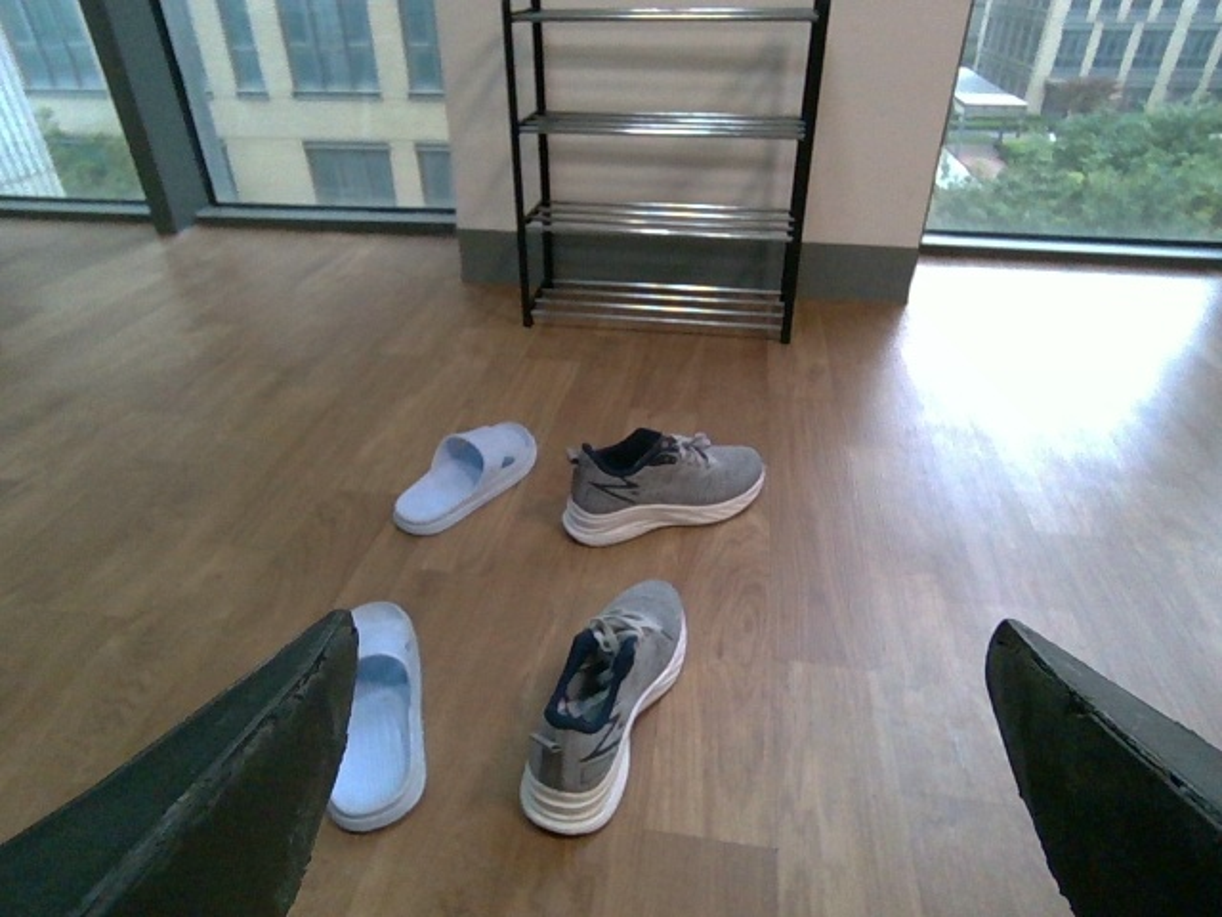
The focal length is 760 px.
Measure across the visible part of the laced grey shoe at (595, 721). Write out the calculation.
Physical size ≈ 24.5 cm
Edge pixels: (546, 828), (661, 580)
Apparent size = √((661 − 546)² + (828 − 580)²) = 273 px
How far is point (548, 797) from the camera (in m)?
0.596
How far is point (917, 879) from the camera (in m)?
0.579
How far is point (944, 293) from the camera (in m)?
1.642
